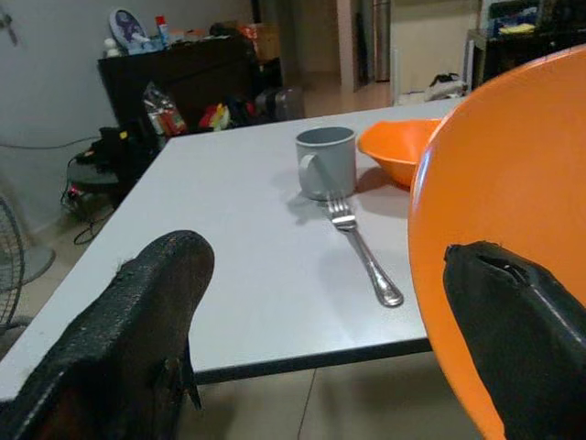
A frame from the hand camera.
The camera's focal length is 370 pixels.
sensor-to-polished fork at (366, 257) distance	37 cm
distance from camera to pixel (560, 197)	17 cm
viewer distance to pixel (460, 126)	18 cm
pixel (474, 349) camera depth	9 cm
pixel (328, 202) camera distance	47 cm
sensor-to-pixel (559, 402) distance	6 cm
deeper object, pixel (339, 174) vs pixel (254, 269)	pixel (339, 174)
